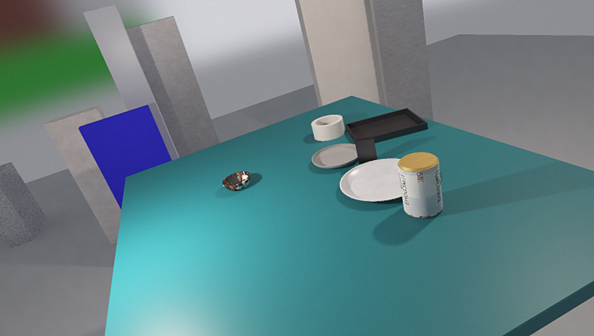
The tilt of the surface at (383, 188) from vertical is 90 deg.
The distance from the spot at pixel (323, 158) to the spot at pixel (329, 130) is 14.2 cm.
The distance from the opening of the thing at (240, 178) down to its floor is 2.2 cm.
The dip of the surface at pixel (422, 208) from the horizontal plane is 90 deg.
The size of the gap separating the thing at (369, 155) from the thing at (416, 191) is 20.1 cm.
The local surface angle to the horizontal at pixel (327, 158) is 2 deg.
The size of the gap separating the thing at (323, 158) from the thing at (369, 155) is 0.8 cm.
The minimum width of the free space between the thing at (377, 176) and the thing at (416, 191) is 0.6 cm.
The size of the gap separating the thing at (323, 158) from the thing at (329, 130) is 8.9 cm.
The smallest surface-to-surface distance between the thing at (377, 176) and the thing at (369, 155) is 0.9 cm.
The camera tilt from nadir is 65 deg.
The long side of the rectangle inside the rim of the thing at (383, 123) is 20.1 cm.
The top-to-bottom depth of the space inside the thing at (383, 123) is 1.6 cm.
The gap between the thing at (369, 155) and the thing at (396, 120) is 11.2 cm.
